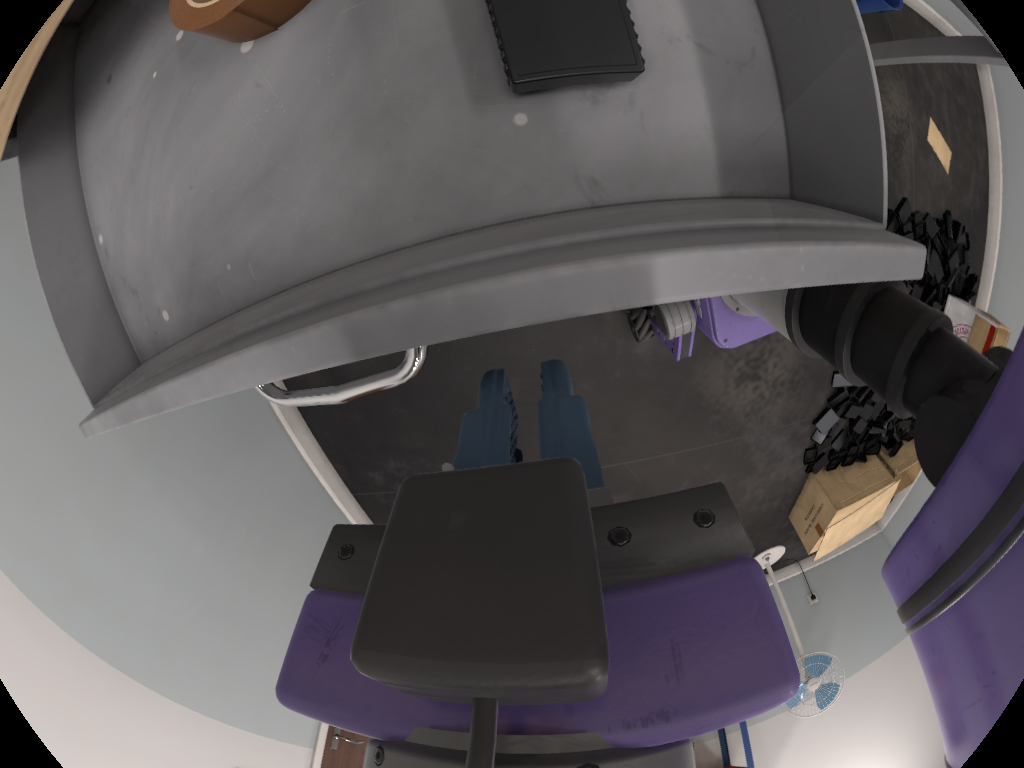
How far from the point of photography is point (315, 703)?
3.8 centimetres

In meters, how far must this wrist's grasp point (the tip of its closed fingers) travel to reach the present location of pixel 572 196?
0.116

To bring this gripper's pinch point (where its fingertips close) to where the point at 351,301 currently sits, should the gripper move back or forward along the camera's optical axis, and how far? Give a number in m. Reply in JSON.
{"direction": "back", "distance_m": 0.036}

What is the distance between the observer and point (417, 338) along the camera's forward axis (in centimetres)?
11.0

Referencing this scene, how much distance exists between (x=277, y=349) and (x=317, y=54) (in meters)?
0.192

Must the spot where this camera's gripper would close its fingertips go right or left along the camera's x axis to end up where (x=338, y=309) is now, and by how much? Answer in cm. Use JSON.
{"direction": "left", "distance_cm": 7.0}

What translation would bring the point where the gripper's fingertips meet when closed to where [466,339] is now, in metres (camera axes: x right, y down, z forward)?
(-0.140, -0.133, 0.869)

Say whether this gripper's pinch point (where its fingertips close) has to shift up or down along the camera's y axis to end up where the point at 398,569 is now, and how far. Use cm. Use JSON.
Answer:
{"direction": "down", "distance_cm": 2.2}

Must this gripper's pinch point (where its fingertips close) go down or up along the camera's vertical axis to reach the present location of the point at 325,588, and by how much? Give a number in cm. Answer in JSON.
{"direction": "down", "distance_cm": 4.2}

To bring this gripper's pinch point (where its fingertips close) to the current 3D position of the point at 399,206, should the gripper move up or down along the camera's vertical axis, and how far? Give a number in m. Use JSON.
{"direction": "up", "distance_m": 0.108}

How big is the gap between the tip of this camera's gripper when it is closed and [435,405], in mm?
1032

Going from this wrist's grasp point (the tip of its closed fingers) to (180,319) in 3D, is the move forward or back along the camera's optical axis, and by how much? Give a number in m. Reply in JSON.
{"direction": "forward", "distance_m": 0.062}

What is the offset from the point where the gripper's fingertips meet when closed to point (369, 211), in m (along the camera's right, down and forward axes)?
(-0.094, -0.107, 0.028)

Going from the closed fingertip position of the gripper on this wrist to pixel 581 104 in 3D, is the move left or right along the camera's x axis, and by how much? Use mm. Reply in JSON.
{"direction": "right", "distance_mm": 31}

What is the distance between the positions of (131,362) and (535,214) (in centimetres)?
43.9

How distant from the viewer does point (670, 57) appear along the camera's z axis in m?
0.129

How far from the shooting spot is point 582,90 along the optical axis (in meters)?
0.147

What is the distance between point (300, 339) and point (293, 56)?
7.89 inches

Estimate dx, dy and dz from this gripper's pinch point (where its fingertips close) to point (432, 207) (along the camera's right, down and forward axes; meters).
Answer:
(-0.054, -0.106, 0.028)

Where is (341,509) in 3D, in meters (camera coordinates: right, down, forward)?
(-0.728, 0.536, 1.337)
